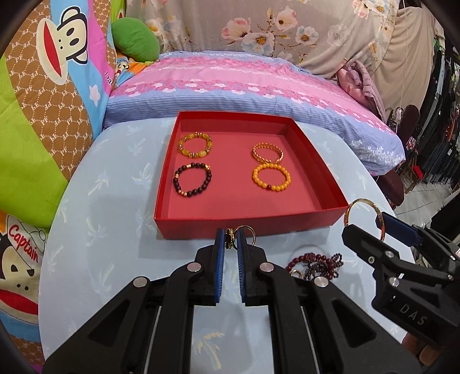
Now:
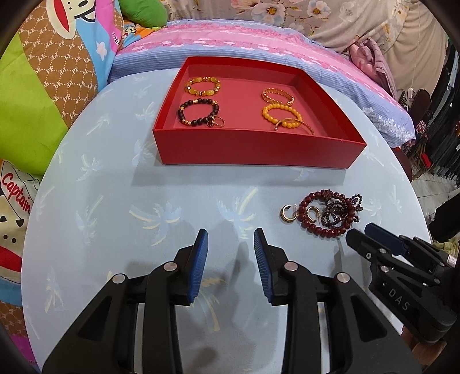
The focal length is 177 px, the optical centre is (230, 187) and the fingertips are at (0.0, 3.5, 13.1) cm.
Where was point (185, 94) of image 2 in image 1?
[179, 155]
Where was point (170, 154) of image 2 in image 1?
[170, 233]
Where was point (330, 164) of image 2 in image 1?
[315, 226]
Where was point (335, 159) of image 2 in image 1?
[320, 222]
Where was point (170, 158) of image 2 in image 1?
[170, 235]
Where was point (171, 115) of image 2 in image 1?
[168, 185]
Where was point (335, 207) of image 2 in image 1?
[316, 268]
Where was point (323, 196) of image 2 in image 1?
[305, 259]
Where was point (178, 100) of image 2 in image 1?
[173, 164]
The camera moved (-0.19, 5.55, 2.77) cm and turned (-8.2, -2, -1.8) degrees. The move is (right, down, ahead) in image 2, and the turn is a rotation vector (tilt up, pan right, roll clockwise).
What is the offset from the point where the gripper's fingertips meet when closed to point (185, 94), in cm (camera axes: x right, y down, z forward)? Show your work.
Same point in image 1: (179, 155)
Lens distortion: too large to triangulate
Depth ≈ 26.4 cm
Right of the camera ≈ -7.5 cm
Down from the camera ≈ -15.6 cm
Offset = (right, down, depth) − fingertips = (-7.5, -15.6, 26.4) − (0.0, 3.5, 13.1) = (-7.5, -19.1, 13.3) cm
Would closing now pinch that exact spot? no
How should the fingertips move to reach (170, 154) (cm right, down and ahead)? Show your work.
Same point in image 1: (170, 233)
Lens distortion: too large to triangulate
Depth ≈ 16.8 cm
Right of the camera ≈ -6.0 cm
Down from the camera ≈ -3.3 cm
Offset = (right, down, depth) − fingertips = (-6.0, -3.3, 16.8) − (0.0, 3.5, 13.1) = (-6.0, -6.8, 3.7) cm
Would closing now pinch that exact spot? no
